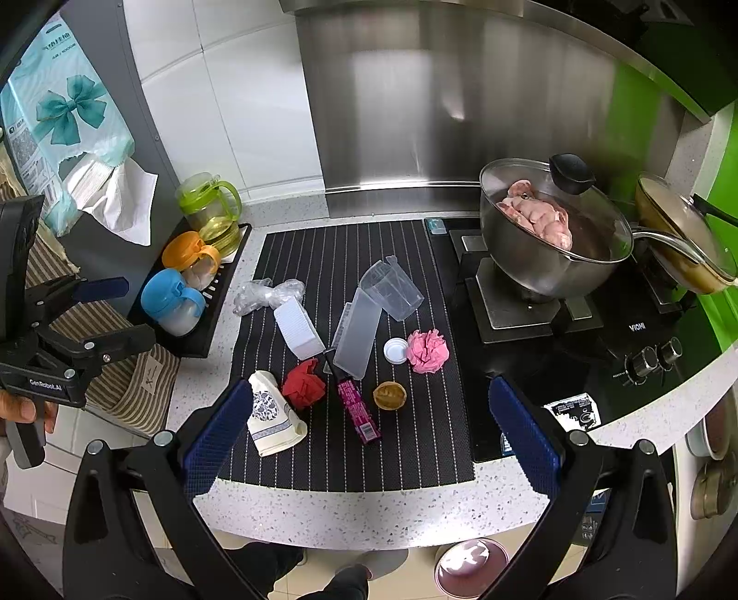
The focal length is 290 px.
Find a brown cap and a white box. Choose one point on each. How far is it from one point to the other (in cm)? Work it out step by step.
Brown cap: pixel (390, 396), depth ≈ 31.1 cm
White box: pixel (299, 327), depth ≈ 33.4 cm
Offset in the image plane ≈ 13.2 cm
Depth offset = 33.4 − 31.1 = 2.3 cm
Distance = √(offset in the image plane² + depth offset²) = √(13.2² + 2.3²) = 13.4 cm
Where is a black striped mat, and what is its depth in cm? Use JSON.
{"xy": [406, 457], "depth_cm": 27.7}
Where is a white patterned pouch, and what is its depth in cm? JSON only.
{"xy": [272, 416], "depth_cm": 30.5}
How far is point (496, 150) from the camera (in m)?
0.428
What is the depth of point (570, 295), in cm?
28.3
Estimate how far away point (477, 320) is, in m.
0.363
